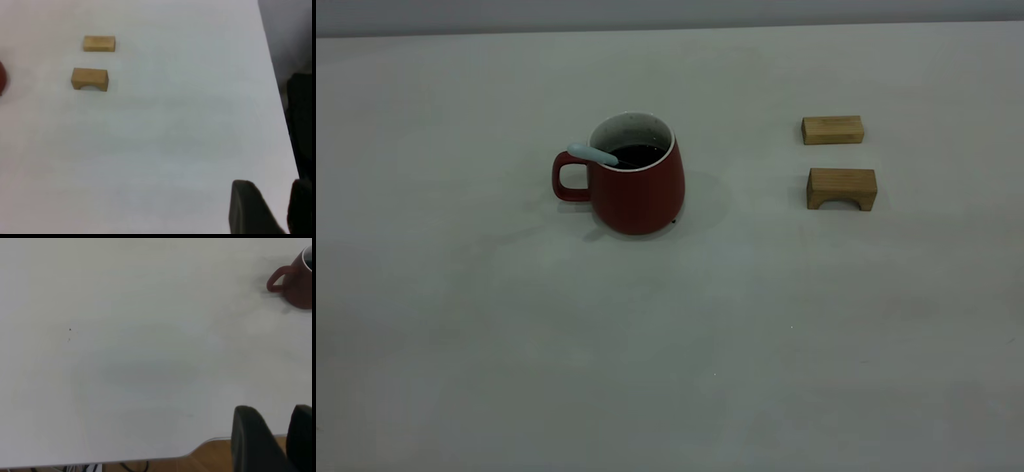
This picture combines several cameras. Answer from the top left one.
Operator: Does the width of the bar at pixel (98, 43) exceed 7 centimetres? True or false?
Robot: False
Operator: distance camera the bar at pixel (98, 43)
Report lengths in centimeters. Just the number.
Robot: 60.9
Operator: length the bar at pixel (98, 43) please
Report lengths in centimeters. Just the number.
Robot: 6.4
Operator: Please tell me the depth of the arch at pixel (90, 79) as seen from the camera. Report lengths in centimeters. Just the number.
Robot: 53.8
